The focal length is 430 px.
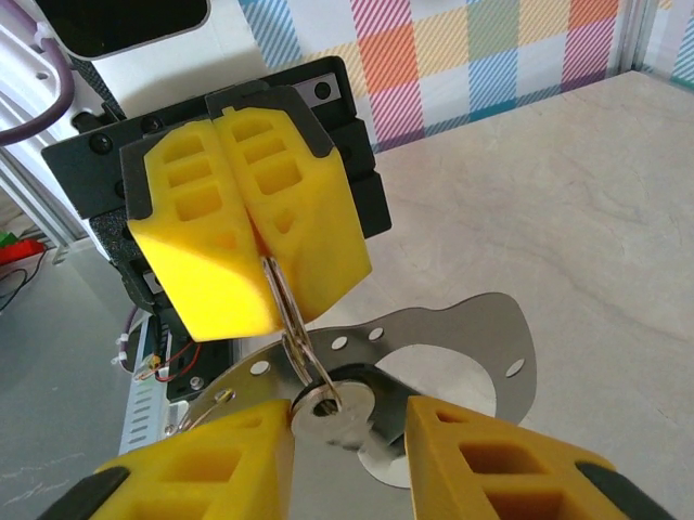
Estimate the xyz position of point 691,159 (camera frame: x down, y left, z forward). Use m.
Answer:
(-0.126, -0.432, 0.522)

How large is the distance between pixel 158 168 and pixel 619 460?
0.364 meters

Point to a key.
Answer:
(333, 412)

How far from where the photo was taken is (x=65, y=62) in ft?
0.872

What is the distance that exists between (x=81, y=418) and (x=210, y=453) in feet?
1.553

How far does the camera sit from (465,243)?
0.506 m

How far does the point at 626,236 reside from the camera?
45.7cm

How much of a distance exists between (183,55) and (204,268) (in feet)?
0.293

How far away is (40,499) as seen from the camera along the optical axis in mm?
392

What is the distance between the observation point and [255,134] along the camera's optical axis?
113 mm

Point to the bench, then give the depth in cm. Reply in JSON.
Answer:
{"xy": [564, 195], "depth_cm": 52.7}

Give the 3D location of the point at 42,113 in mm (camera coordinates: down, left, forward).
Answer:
(-96, 193, 272)

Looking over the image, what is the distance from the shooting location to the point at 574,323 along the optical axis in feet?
1.303

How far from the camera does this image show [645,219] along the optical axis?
46.9 cm

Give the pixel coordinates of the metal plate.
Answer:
[477, 336]

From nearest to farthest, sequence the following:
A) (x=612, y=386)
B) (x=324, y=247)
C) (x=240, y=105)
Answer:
(x=324, y=247), (x=240, y=105), (x=612, y=386)

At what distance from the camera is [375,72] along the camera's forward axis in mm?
675

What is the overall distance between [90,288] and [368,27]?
0.559 metres

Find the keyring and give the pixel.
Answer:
(295, 336)

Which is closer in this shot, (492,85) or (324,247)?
(324,247)

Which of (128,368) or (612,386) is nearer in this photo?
(612,386)
